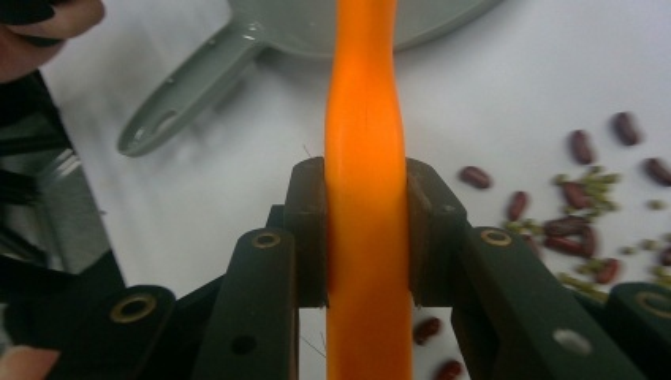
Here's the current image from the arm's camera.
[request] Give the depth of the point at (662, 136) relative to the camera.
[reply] 15.9 centimeters
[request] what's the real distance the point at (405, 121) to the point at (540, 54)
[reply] 7.8 centimeters
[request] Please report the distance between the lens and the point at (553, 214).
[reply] 16.4 centimeters
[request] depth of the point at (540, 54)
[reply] 18.3 centimeters
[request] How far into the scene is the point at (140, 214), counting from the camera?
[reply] 23.2 centimeters
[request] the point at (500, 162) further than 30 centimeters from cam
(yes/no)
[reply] no
